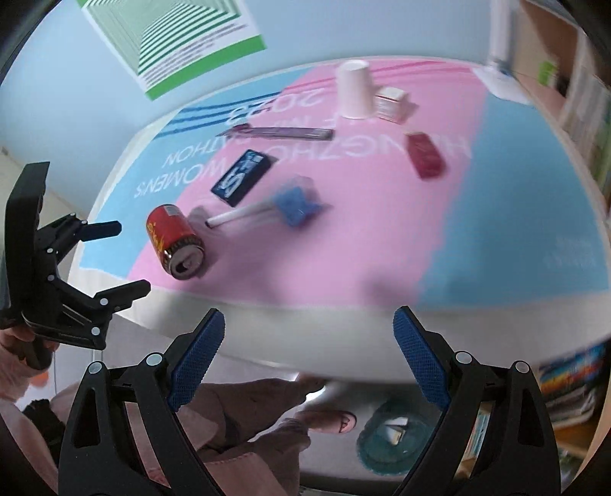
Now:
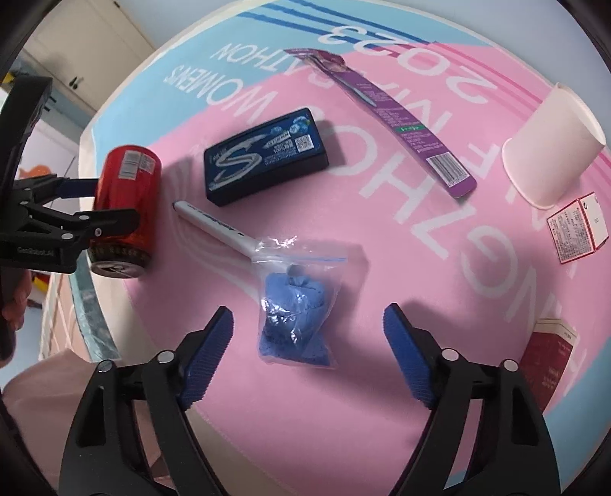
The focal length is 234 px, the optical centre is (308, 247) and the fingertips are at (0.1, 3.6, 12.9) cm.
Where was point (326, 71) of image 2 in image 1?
[243, 135]
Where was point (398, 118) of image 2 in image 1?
[287, 131]
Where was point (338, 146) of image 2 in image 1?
[271, 156]
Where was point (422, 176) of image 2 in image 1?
[311, 143]
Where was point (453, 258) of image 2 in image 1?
[342, 155]
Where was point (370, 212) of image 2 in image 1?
[299, 165]
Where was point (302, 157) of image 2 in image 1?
[260, 162]
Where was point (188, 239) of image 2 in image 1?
[224, 231]
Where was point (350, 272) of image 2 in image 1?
[307, 185]
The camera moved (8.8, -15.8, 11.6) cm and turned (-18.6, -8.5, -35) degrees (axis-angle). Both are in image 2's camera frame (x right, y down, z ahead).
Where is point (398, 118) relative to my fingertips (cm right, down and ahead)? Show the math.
Same point in image 1: (287, 131)
Lens distortion: too large to triangulate
Depth by eye: about 14.7 cm
Right of the camera: about 6.8 cm
Down from the camera: about -9.7 cm
Offset = (right, down, depth) - fingertips = (6.8, -9.7, 14.7) - (0.1, 3.6, 12.9) = (6.7, -13.3, 1.8) cm
If I closed now, would that point be between the fingertips? no
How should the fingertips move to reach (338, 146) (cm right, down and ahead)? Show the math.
Same point in image 1: (271, 156)
Lens distortion: too large to triangulate
Depth by eye: about 16.4 cm
Right of the camera: about 2.3 cm
Down from the camera: about -7.7 cm
Offset = (right, down, depth) - fingertips = (2.3, -7.7, 16.4) - (0.1, 3.6, 12.9) = (2.2, -11.3, 3.5) cm
If I closed now, would that point be between the fingertips? no
